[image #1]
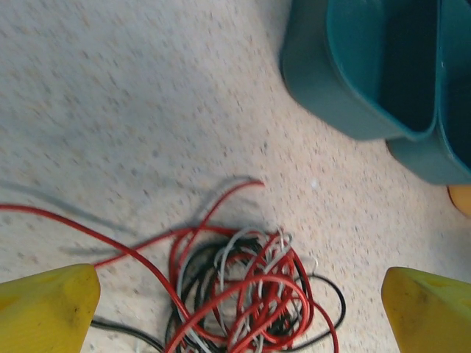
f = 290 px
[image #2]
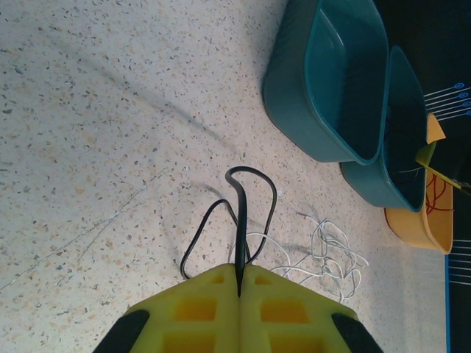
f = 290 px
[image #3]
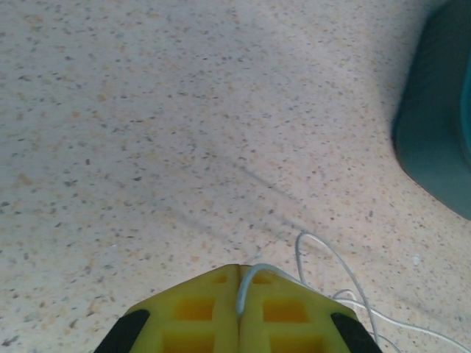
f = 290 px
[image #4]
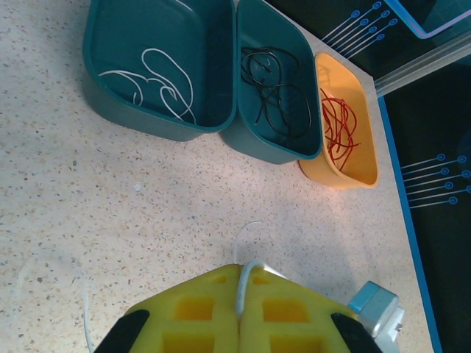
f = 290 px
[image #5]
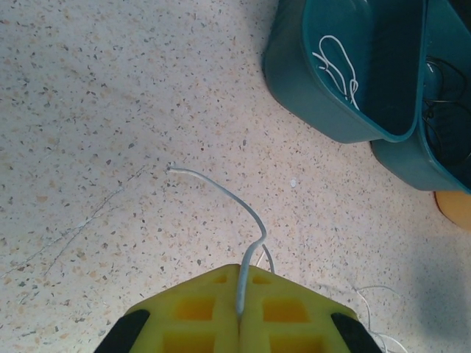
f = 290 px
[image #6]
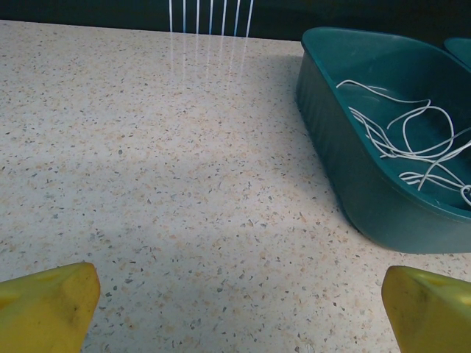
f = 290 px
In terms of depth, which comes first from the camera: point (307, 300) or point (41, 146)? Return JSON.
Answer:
{"answer": "point (307, 300)"}
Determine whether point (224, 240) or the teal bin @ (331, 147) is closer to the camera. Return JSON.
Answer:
{"answer": "point (224, 240)"}
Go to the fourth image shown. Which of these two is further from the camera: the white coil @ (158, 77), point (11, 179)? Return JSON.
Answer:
{"answer": "white coil @ (158, 77)"}
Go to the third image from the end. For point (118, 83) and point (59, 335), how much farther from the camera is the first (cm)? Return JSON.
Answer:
{"answer_cm": 9}
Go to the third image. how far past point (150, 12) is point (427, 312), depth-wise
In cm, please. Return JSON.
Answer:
{"answer_cm": 5}
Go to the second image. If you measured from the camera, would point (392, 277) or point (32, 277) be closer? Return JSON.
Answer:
{"answer": "point (32, 277)"}
